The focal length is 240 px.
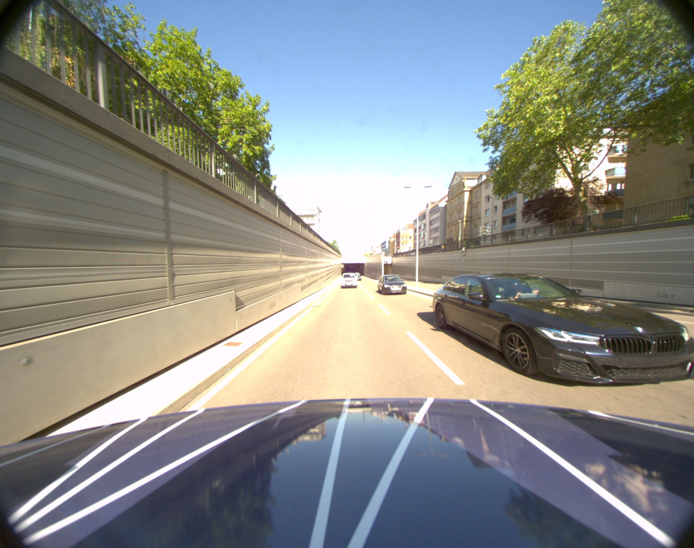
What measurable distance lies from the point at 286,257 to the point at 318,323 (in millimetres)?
3595

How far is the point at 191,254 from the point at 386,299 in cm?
1213

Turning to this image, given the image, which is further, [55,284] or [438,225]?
[438,225]

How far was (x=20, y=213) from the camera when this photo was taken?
2.08m

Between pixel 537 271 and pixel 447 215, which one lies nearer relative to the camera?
pixel 537 271

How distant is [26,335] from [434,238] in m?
83.1

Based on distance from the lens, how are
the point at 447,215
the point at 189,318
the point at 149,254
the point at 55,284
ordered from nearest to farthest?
the point at 55,284, the point at 149,254, the point at 189,318, the point at 447,215

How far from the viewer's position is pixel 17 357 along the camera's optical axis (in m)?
2.06

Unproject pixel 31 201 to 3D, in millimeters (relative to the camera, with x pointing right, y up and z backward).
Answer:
(-2810, 665, -2159)

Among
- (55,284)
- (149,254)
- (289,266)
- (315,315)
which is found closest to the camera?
(55,284)

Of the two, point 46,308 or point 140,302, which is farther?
point 140,302

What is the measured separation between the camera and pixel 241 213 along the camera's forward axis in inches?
243

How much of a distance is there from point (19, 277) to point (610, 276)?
20295mm

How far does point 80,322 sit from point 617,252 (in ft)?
65.2

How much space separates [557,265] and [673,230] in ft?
20.0

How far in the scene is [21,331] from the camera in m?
2.08

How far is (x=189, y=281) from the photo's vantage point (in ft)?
13.9

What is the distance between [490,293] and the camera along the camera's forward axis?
6.20 metres

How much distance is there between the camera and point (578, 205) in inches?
1049

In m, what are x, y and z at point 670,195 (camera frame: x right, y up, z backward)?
(28.32, 7.12, -21.39)

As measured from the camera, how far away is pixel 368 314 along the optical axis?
10041mm

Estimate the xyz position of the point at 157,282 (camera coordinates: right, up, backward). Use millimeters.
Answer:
(-2777, -90, -3536)

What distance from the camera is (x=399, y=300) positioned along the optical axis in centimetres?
1454
